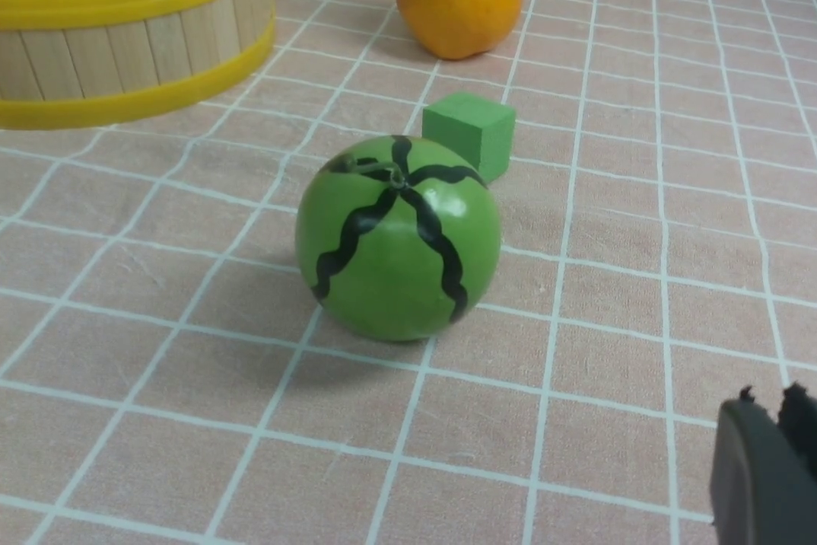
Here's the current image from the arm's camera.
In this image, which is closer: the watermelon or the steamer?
The watermelon
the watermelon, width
72 millimeters
